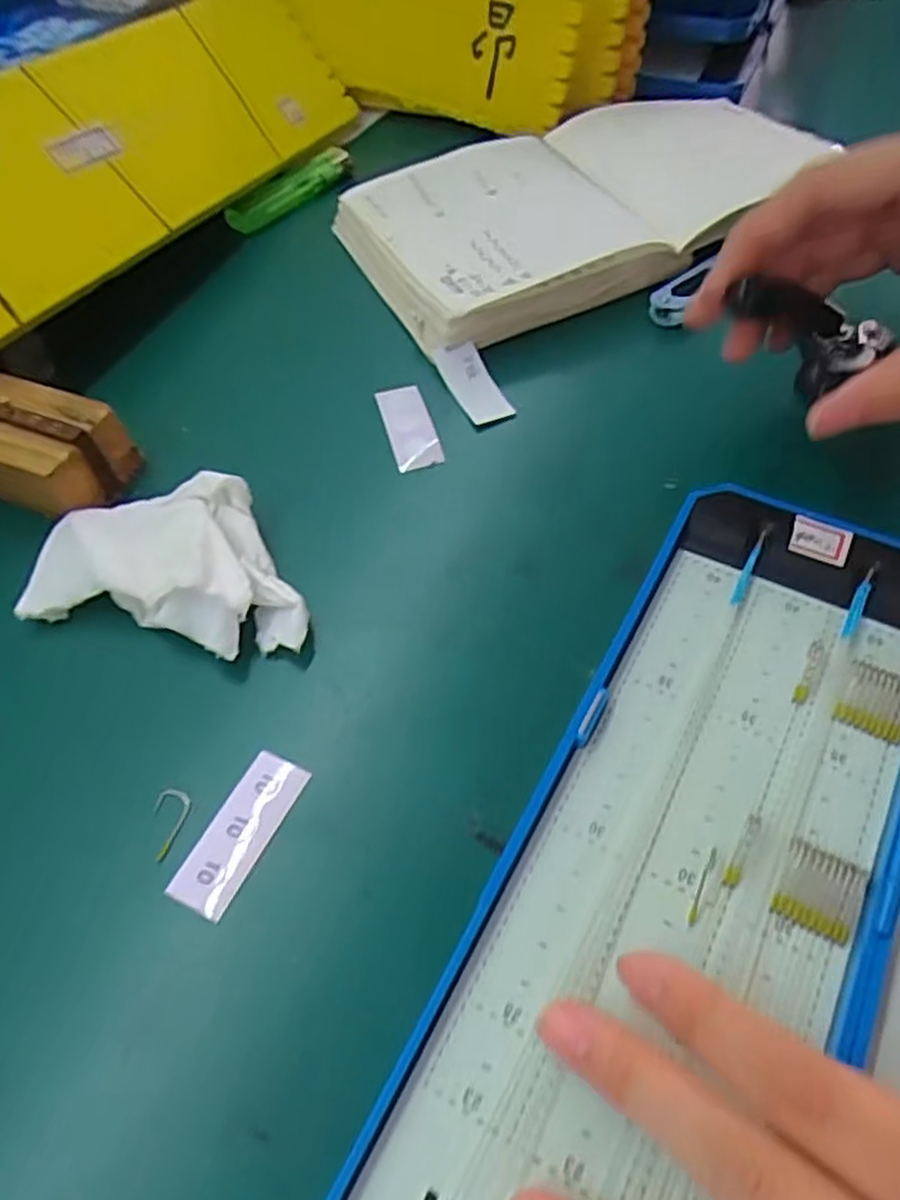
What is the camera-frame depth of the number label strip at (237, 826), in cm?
21.3
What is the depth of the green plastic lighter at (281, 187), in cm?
39.7
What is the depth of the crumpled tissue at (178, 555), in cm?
25.9
